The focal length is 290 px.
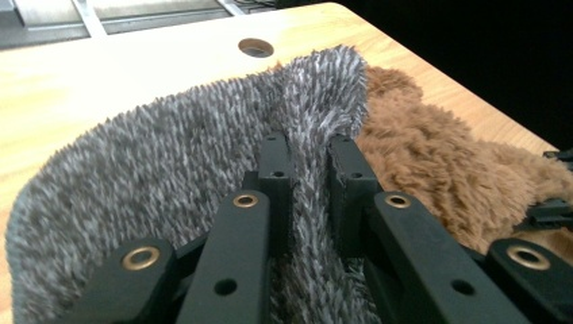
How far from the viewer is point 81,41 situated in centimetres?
34.0

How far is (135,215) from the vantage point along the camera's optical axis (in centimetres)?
11.0

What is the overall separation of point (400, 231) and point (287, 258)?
0.04 meters

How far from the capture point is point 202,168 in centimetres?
12.2

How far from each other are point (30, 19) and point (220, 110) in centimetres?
175.2

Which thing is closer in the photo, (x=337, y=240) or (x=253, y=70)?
(x=337, y=240)

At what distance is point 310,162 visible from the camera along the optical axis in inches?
3.90

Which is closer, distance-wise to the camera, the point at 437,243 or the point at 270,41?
the point at 437,243

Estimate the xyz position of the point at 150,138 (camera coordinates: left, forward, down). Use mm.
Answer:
(57, 123, -10)

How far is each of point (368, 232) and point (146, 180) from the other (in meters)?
0.09

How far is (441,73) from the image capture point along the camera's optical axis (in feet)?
1.52

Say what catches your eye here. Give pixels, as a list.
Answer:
- brown bear (438, 168)

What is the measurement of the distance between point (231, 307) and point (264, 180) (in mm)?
41

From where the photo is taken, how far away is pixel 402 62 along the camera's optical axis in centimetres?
46.2

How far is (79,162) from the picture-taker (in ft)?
0.37

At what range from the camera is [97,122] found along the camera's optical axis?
27.0 centimetres

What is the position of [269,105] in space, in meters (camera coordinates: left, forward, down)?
(0.007, 0.129, -0.025)
